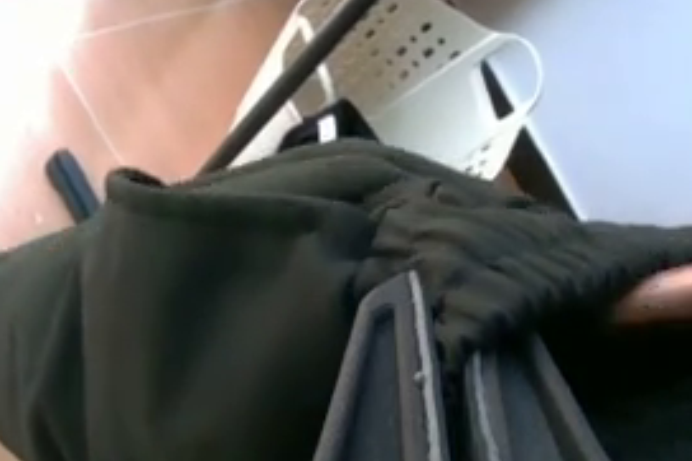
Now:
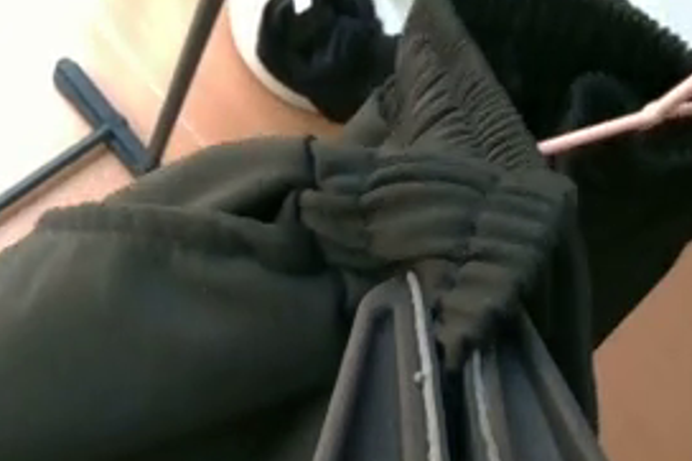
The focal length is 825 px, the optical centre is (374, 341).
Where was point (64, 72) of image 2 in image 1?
[60, 161]
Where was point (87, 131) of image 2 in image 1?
[67, 218]
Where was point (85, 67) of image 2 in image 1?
[80, 160]
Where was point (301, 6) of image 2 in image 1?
[326, 138]
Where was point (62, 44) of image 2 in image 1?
[60, 138]
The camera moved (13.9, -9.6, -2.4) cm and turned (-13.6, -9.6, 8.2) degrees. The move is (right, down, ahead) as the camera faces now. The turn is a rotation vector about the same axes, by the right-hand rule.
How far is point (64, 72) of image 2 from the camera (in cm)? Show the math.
In image 1: (60, 161)
Lens distortion: small
Corrected for the turn = (60, 161) rotated by (13.6, 9.6, -8.2) degrees = (156, -4)
Parallax in x = 156 - 64 = 92 px
Pixels from centre = 156 - 374 = -218 px
Depth = (focal length * move right - pixels from centre * move ahead) / parallax = (825 * 13.9 - (-218) * (-2.4)) / 92 = (11467.5 - 523.2) / 92 = 10944.3 / 92 = 119.0 cm
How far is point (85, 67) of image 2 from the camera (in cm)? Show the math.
In image 1: (80, 160)
Lens distortion: small
Corrected for the turn = (80, 160) rotated by (13.6, 9.6, -8.2) degrees = (175, -9)
Parallax in x = 175 - 85 = 90 px
Pixels from centre = 175 - 374 = -199 px
Depth = (focal length * move right - pixels from centre * move ahead) / parallax = (825 * 13.9 - (-199) * (-2.4)) / 90 = (11467.5 - 477.6) / 90 = 10989.9 / 90 = 122.1 cm
